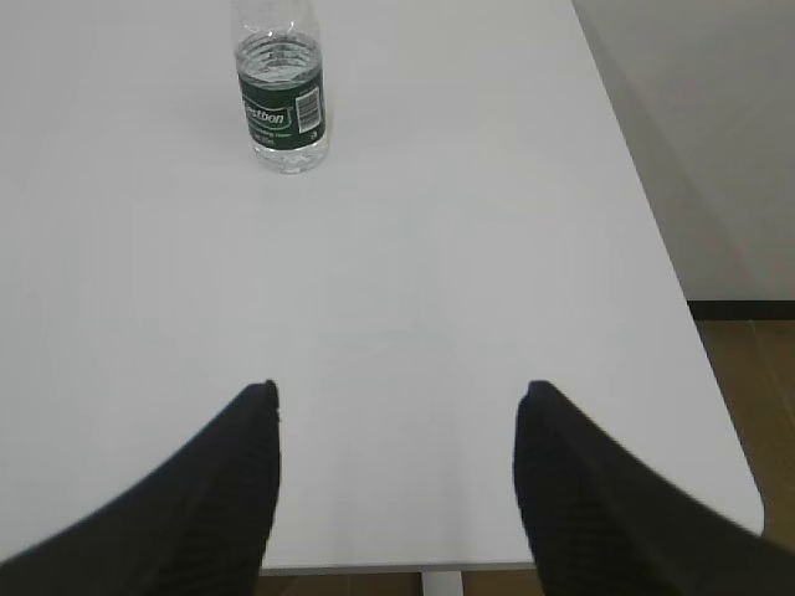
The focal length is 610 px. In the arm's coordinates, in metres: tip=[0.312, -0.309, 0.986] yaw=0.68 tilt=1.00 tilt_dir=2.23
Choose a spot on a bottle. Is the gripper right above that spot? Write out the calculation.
Bottle: pixel (282, 91)
Going straight down, the gripper lands at: (375, 562)
Offset right in the picture ~ -0.061 m
Offset up in the picture ~ 0.272 m
Picture right, in the arm's axes = (cos(yaw), sin(yaw)) = (cos(0.68), sin(0.68)) = (0.778, 0.629)
Picture up, in the arm's axes = (-sin(yaw), cos(yaw)) = (-0.629, 0.778)
Move = offset right * picture right + offset up * picture up = -0.061 * (0.778, 0.629) + 0.272 * (-0.629, 0.778) = (-0.219, 0.173) m
New position = tip + move = (0.312, -0.309) + (-0.219, 0.173) = (0.093, -0.136) m
Distance to move = sqrt((-0.219)**2 + 0.173**2) = 0.279 m
Lined up (within 0.02 m)? 0.279 >= 0.02, so no
